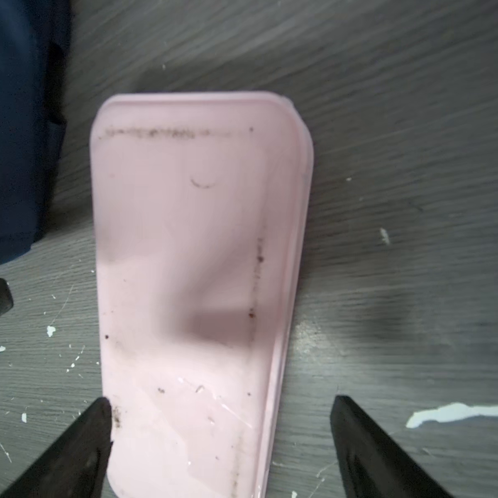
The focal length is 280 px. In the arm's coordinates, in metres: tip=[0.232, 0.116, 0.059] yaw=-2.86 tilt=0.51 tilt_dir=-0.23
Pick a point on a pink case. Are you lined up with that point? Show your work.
Pink case: pixel (204, 161)
Going straight down, the gripper lands at: (239, 382)
Error right in the picture: about -0.014 m
Error up in the picture: about 0.077 m
Picture right, in the arm's axes = (cos(yaw), sin(yaw)) = (cos(-2.86), sin(-2.86)) = (-0.961, -0.278)
Picture up, in the arm's axes = (-sin(yaw), cos(yaw)) = (0.278, -0.961)
Move = error right * picture right + error up * picture up = -0.014 * (-0.961, -0.278) + 0.077 * (0.278, -0.961) = (0.035, -0.070) m
Goal = tip + move = (0.232, 0.116) + (0.035, -0.070) = (0.267, 0.046) m
Length of the move = sqrt(0.035^2 + (-0.070)^2) = 0.078 m
Lined up (within 0.02 m)? 0.078 >= 0.02, so no
